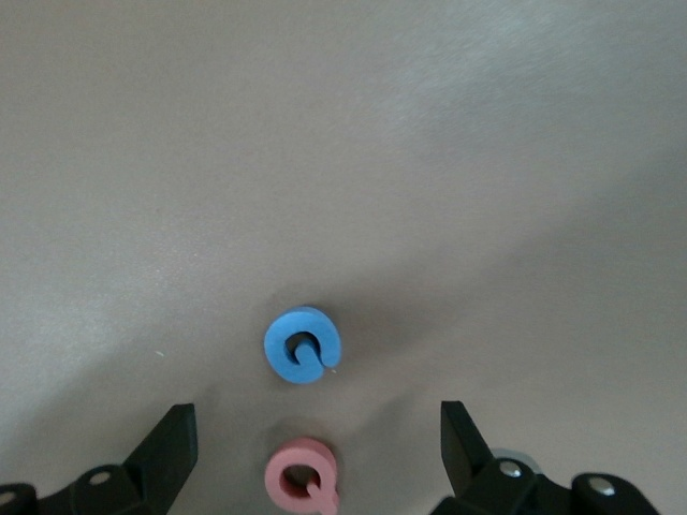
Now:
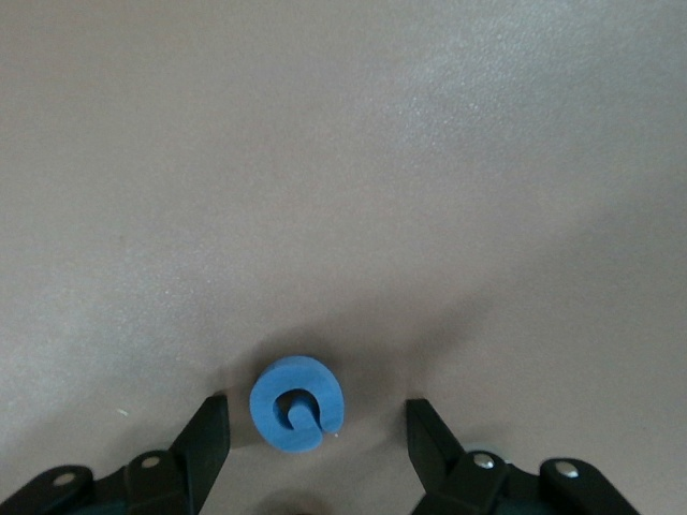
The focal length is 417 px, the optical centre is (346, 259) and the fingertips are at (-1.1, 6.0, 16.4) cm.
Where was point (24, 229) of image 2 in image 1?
[77, 203]
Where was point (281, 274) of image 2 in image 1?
[290, 239]
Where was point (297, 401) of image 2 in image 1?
[303, 341]
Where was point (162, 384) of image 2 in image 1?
[192, 330]
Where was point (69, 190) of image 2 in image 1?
[115, 171]
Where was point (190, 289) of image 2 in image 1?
[215, 252]
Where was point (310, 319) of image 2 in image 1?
[314, 277]
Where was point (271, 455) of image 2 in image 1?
[281, 385]
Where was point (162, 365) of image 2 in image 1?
[192, 314]
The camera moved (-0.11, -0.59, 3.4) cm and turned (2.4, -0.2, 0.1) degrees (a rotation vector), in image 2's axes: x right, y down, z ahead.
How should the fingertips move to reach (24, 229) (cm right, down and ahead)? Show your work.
In image 1: (77, 203)
Lens distortion: small
Without the rotation = (77, 203) rotated by (-2.4, 0.2, -0.1) degrees = (80, 221)
Parallax in x = 80 − 24 = 56 px
Pixels from centre = 80 − 346 = -266 px
Depth = (focal length × move right − pixels from centre × move ahead) ÷ parallax = (417 × (-0.11) − (-266) × 3.4) ÷ 56 = (-45.87 − (-904.4)) ÷ 56 = 858.53 ÷ 56 = 15.3 cm
Right of the camera ≈ -12.0 cm
Down from the camera ≈ -1.1 cm
From the fingertips = (right, down, depth) − fingertips = (-12.0, -1.1, 15.3) − (-1.1, 6.0, 16.4) = (-10.9, -7.1, -1.1) cm
If I closed now, would that point be between the fingertips? no
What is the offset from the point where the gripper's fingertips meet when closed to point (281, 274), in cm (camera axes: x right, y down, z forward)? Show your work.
In image 1: (290, 239)
Lens distortion: small
Without the rotation = (290, 239) rotated by (-2.4, 0.2, -0.1) degrees = (292, 257)
Parallax in y = 257 − 274 = -17 px
Pixels from centre = 257 − 259 = -2 px
Depth = (focal length × move down − pixels from centre × move ahead) ÷ parallax = (417 × (-0.59) − (-2) × 3.4) ÷ (-17) = (-246.03 − (-6.8)) ÷ (-17) = -239.23 ÷ (-17) = 14.1 cm
Right of the camera = (x − centre x) × depth ÷ focal length = (281 − 346) × 14.1 ÷ 417 = -2.2 cm
Down from the camera = (y − centre y) × depth ÷ focal length = (274 − 259) × 14.1 ÷ 417 = 0.5 cm
From the fingertips = (right, down, depth) − fingertips = (-2.2, 0.5, 14.1) − (-1.1, 6.0, 16.4) = (-1.1, -5.5, -2.3) cm
If I closed now, would that point be between the fingertips? no
